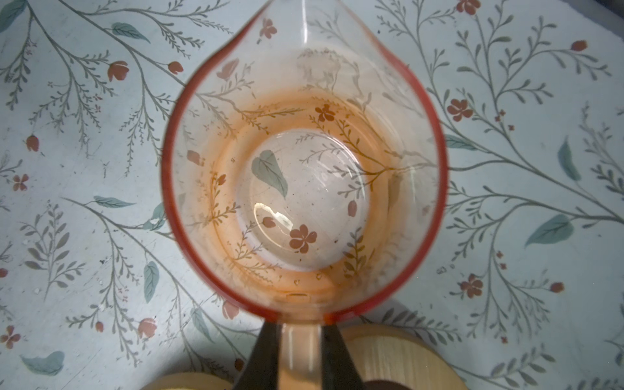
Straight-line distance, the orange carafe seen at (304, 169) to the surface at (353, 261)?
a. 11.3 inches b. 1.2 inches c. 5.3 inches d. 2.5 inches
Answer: d
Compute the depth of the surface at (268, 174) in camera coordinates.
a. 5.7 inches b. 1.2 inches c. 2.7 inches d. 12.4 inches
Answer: a
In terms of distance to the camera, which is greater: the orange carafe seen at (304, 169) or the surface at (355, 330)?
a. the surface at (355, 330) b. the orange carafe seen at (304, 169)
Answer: b
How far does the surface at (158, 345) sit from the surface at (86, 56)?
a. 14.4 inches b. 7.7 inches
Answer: b
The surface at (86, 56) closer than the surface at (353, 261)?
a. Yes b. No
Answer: b
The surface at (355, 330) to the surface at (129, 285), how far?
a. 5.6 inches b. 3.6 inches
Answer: a
